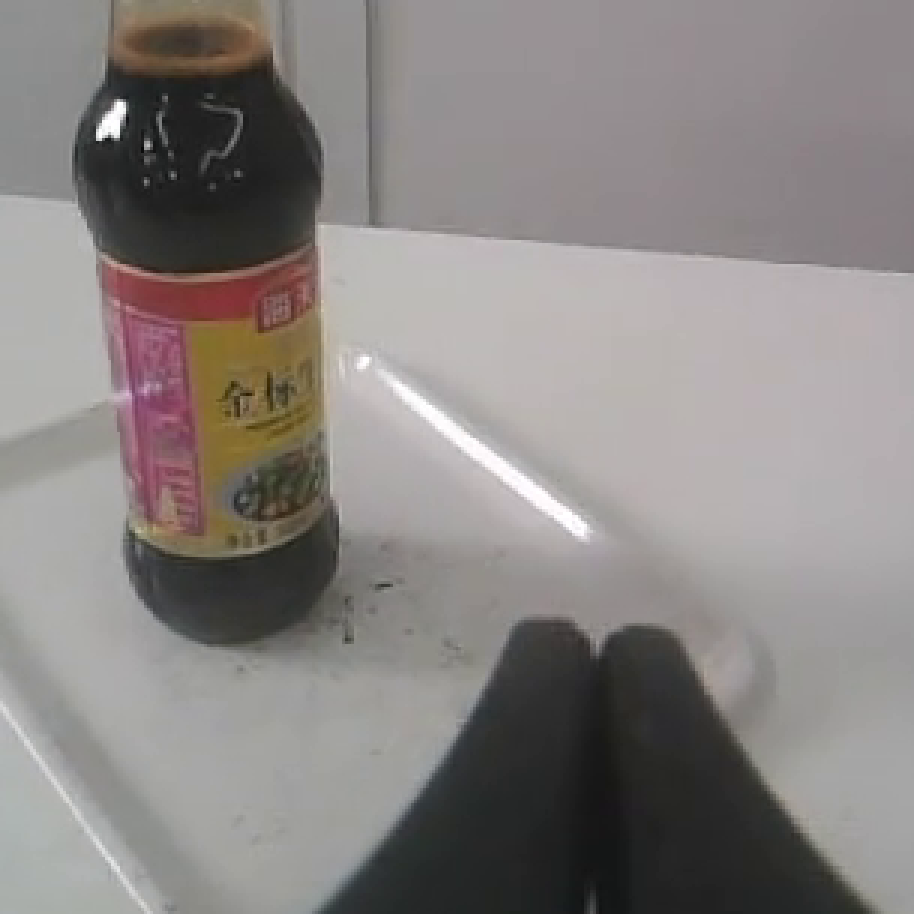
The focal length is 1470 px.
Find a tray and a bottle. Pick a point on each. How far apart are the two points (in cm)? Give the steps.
Tray: at (229, 774), depth ≈ 41.6 cm
Bottle: at (196, 151), depth ≈ 38.0 cm
Gap in the image plane ≈ 17.0 cm
Depth gap = 41.6 − 38.0 = 3.6 cm
Straight-line distance = √(gap in the image plane² + depth gap²) = √(17.0² + 3.6²) = 17.4 cm
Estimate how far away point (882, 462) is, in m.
0.57
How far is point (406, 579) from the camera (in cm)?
49.2
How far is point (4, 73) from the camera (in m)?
1.15
